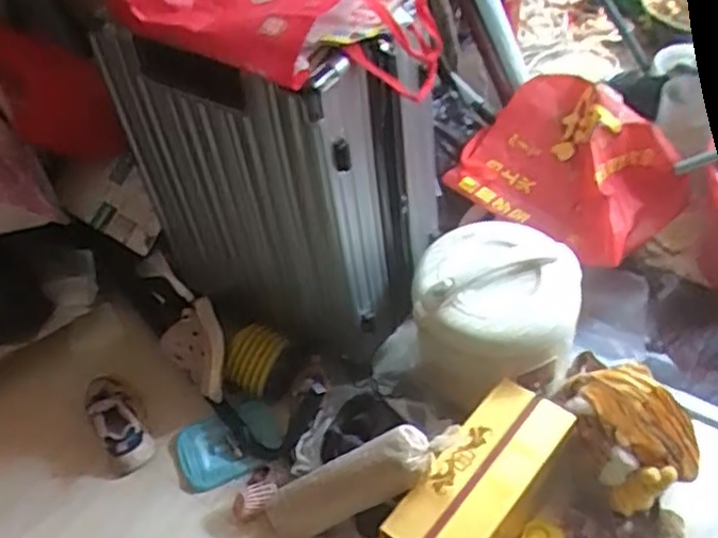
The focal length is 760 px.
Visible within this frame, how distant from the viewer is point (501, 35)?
1613 millimetres

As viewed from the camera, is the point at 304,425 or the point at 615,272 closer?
the point at 304,425

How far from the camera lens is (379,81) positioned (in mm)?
972

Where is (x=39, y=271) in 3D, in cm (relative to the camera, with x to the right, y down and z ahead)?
(-62.2, 0.4, 149.2)

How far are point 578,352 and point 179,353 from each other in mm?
706

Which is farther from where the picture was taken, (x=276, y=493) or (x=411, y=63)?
(x=276, y=493)

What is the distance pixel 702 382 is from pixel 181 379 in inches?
36.19

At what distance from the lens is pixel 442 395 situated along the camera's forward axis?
1.223 m

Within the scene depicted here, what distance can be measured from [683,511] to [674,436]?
135 mm

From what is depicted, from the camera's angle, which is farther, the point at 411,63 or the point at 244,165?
the point at 244,165

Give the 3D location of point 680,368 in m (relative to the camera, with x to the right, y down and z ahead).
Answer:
(0.570, 0.176, 1.340)

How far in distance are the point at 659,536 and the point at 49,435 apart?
1.017 metres

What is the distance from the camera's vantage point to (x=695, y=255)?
1.510 meters

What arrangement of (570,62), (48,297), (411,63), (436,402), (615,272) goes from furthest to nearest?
(570,62), (48,297), (615,272), (436,402), (411,63)

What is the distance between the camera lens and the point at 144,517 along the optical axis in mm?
1241

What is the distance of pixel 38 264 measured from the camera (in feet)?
4.890

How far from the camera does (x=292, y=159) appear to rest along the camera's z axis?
107.6 cm

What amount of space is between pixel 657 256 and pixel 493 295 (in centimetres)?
53.7

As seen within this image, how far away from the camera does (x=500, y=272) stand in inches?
45.29

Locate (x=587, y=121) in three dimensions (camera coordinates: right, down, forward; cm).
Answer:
(43.3, -27.9, 143.6)

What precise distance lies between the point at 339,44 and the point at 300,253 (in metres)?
0.484

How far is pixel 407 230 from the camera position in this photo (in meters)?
1.217

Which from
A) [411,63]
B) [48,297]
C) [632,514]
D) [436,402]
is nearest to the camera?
[411,63]
